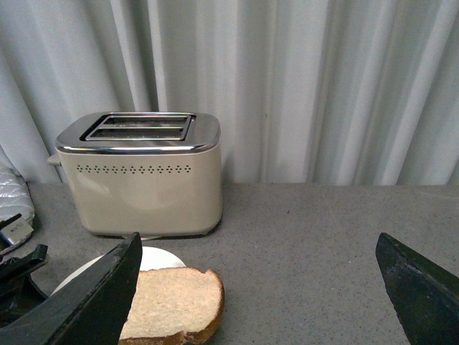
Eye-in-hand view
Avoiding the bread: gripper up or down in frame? up
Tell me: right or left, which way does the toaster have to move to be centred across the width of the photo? right
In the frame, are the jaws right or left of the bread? right
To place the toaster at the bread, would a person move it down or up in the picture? down
